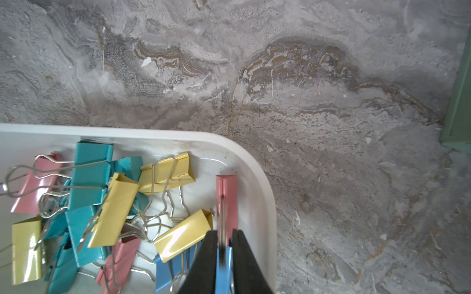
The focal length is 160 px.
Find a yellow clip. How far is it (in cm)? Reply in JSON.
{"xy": [187, 234], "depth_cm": 14.2}
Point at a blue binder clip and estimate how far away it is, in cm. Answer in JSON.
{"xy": [61, 274], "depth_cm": 15.4}
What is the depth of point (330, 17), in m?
0.171
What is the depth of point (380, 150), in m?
0.162
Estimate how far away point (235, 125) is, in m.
0.172
